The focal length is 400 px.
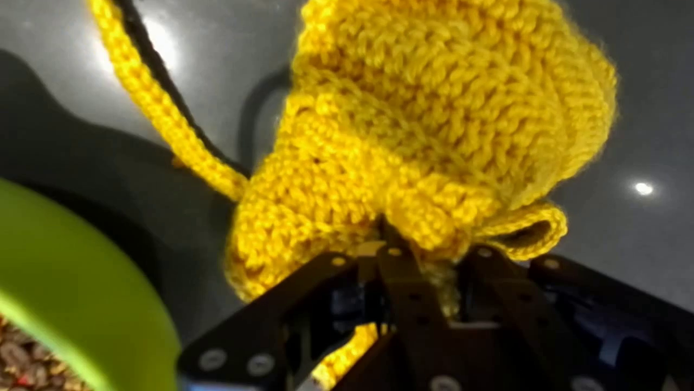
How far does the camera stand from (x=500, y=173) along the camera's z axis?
0.417ft

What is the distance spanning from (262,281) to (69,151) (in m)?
0.095

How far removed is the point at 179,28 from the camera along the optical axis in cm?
15.1

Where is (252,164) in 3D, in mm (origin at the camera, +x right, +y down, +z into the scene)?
(-41, -14, 170)

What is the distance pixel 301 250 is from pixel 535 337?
3.17 inches

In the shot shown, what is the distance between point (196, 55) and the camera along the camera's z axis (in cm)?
15.5

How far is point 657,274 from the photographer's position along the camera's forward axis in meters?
0.213

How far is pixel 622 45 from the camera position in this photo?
0.173m

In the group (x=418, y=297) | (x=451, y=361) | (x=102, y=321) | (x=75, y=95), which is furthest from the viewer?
(x=75, y=95)

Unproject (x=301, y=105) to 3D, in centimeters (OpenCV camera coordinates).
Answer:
(-1.6, -3.2, 14.0)

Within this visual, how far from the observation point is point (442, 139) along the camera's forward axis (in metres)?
0.128

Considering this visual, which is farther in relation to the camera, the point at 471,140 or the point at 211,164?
the point at 211,164

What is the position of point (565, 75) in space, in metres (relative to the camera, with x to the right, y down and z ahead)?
(0.072, -0.040, 0.131)

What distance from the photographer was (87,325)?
0.380 feet

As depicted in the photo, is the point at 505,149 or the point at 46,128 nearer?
the point at 505,149

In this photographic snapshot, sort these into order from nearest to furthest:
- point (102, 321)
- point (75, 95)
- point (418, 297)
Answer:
point (418, 297) < point (102, 321) < point (75, 95)

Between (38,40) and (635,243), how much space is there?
0.921 feet

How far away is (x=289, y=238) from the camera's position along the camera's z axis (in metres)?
0.142

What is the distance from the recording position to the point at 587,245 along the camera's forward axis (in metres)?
0.202

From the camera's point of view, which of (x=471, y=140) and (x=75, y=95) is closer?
(x=471, y=140)

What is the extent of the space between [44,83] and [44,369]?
0.116 m

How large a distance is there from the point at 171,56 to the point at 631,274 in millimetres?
245

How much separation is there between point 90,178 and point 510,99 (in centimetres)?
16.3
